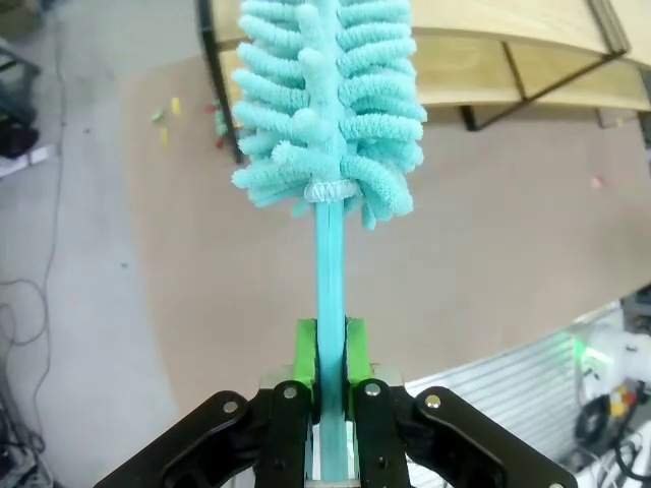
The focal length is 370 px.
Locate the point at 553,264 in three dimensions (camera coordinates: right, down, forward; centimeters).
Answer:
(44.9, 2.9, 64.0)

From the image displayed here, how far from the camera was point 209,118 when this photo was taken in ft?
1.743

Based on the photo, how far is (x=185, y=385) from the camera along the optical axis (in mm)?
527

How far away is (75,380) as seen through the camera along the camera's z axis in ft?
4.167

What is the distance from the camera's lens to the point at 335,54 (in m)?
0.118

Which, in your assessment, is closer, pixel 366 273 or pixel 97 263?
pixel 366 273

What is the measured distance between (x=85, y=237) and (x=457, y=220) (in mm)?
1378

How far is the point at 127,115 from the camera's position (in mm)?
510

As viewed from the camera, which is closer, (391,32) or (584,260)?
(391,32)

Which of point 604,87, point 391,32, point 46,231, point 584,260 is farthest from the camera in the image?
point 46,231

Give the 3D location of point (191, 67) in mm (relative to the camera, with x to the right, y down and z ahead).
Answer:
(-221, -298, 525)

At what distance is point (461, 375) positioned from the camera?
76.0cm

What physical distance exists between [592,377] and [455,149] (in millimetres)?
747

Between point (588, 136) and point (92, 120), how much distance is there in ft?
5.637

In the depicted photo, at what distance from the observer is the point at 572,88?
0.466 metres

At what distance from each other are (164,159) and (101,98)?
3.776 feet

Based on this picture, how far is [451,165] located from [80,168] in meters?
1.415

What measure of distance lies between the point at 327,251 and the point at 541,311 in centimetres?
66.7

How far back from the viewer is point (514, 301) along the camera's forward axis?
623 millimetres

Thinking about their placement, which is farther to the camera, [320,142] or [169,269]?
[169,269]

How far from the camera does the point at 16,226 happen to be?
3.987ft

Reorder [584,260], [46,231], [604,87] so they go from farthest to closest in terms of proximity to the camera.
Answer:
1. [46,231]
2. [584,260]
3. [604,87]

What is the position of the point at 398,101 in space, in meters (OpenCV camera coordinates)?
(0.026, -0.054, 0.125)
